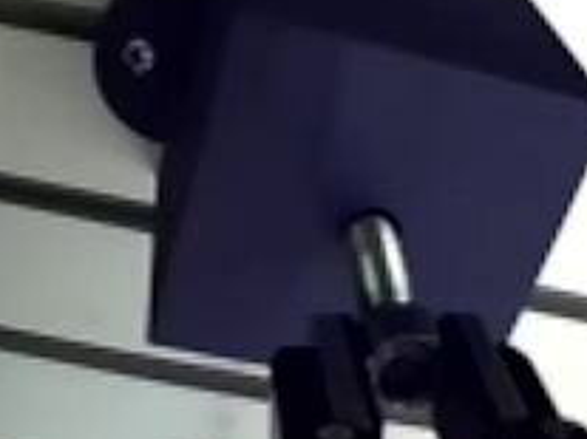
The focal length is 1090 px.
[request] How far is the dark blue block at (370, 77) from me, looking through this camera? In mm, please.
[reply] About 195 mm.
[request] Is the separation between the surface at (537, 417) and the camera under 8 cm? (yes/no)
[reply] No.
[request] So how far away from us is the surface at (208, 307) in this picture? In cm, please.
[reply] The camera is 21.7 cm from the surface at (208, 307).
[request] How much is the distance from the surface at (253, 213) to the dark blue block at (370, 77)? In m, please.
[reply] The distance is about 0.035 m.
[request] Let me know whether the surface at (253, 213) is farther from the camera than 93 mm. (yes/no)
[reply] Yes.
